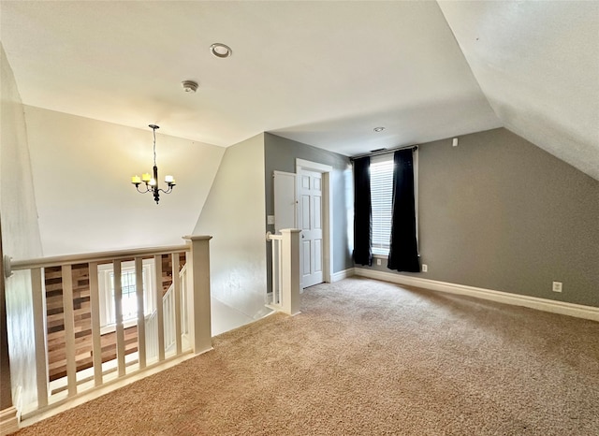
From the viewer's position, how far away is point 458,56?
5.74 ft

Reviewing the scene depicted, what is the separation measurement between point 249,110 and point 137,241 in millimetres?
3362

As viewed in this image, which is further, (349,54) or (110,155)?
(110,155)

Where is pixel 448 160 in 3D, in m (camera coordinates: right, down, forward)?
(2.30, -0.89, 3.55)

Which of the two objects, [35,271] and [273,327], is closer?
[35,271]

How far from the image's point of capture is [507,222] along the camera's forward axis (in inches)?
121

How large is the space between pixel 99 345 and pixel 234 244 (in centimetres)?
231

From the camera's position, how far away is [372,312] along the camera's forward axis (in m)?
2.86

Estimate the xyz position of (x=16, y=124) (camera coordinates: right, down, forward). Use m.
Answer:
(-2.61, -0.86, 2.13)

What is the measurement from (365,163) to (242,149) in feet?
7.53

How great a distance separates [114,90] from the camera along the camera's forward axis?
7.18 ft

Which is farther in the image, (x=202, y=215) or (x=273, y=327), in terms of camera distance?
(x=202, y=215)

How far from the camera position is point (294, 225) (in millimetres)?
3645

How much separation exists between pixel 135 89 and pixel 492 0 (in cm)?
268

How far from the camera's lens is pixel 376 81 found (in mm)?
2086

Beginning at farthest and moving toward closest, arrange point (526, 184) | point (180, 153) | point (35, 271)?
point (180, 153) > point (526, 184) > point (35, 271)

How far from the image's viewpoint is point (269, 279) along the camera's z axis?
3.27 m

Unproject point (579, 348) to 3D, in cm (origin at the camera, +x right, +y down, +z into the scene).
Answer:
(246, 115, 203)

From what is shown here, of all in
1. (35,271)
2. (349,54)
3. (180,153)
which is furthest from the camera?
(180,153)

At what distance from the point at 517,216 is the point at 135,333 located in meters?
6.80

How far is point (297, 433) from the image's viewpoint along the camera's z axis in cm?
125

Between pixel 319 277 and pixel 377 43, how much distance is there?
341 cm

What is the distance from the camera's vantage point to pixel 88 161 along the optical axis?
3037mm
